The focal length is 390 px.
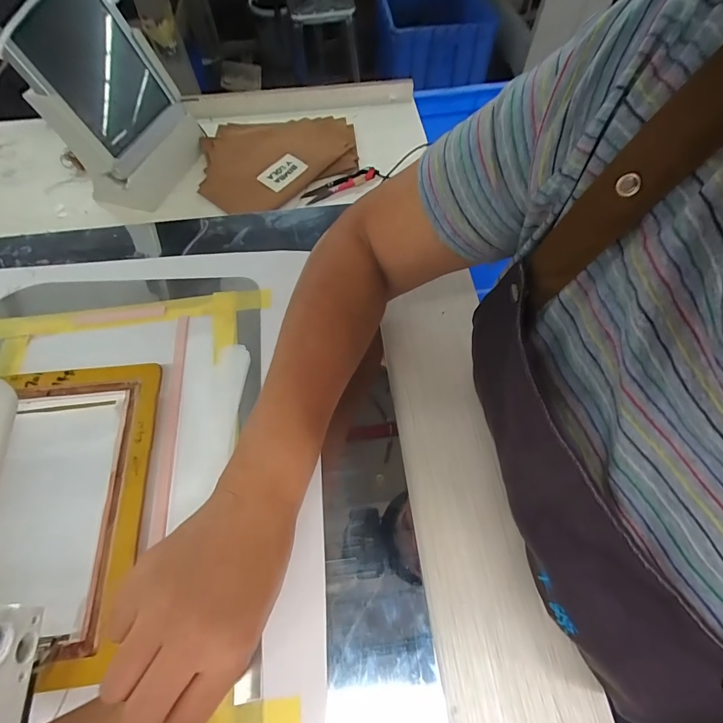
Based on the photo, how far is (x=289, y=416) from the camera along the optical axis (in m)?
0.27

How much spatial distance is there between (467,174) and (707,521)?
22.7 centimetres

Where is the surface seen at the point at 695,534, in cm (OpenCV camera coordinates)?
(15.5, 8.0, 18.0)

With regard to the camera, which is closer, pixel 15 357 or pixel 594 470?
pixel 594 470

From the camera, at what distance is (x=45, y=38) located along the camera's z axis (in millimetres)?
503

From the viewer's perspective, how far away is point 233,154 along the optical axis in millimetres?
541

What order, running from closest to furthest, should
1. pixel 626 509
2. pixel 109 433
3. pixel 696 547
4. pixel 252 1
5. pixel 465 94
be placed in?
pixel 696 547, pixel 626 509, pixel 109 433, pixel 465 94, pixel 252 1

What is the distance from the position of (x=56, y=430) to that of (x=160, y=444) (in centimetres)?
10.2

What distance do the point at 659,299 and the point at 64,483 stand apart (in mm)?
429

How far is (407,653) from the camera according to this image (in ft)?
0.87

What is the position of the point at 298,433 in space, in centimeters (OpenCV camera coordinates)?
(-4.3, 4.9, 26.4)

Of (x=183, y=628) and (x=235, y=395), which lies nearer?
(x=183, y=628)

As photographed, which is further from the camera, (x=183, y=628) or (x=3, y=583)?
(x=3, y=583)

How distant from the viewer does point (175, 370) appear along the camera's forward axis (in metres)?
0.37

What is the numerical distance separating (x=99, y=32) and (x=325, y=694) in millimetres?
722

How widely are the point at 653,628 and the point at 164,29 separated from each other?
212.6cm

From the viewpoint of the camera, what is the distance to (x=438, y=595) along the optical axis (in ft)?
0.95

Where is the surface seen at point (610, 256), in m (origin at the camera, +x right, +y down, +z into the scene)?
(0.137, -0.058, 0.213)

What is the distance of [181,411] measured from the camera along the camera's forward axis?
0.35 metres

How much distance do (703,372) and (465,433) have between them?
0.652 feet

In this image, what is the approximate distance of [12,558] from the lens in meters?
0.28

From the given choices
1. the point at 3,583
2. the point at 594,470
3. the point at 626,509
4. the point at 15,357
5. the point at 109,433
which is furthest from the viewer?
the point at 15,357

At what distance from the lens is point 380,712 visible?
0.824 ft
